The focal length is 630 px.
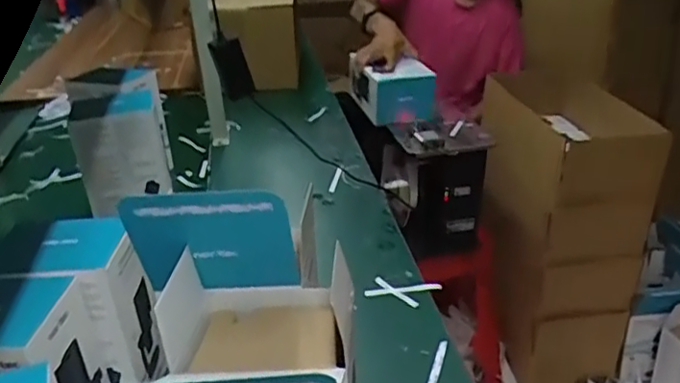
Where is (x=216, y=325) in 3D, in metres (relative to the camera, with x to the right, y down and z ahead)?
(-0.125, 0.136, 0.639)

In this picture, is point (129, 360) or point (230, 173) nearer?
point (129, 360)

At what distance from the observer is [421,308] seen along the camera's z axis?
3.045 feet

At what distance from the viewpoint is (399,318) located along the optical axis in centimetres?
90.4

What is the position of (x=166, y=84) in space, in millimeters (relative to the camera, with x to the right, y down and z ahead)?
(-540, -333, 1956)

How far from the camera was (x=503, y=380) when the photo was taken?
1.688 m

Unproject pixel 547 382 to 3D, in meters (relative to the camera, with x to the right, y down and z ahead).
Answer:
(0.552, 0.506, 1.669)

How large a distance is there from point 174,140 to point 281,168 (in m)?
0.257

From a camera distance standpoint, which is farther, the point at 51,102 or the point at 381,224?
the point at 51,102

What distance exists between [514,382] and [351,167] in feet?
2.685

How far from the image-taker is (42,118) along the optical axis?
1771 mm

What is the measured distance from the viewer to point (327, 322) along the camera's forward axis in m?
0.583

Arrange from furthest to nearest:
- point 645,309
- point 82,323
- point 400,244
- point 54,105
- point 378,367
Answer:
1. point 54,105
2. point 645,309
3. point 400,244
4. point 378,367
5. point 82,323

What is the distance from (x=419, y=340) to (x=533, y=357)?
90.1 centimetres

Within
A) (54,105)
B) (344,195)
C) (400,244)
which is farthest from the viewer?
(54,105)

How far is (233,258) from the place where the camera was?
0.591 meters

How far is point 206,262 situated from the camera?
23.31 inches

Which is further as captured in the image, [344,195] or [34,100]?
[34,100]

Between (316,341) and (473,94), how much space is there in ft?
4.163

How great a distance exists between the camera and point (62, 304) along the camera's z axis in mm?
651

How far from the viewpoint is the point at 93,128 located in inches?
43.78

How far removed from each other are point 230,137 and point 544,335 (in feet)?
3.061

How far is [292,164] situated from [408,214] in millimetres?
297
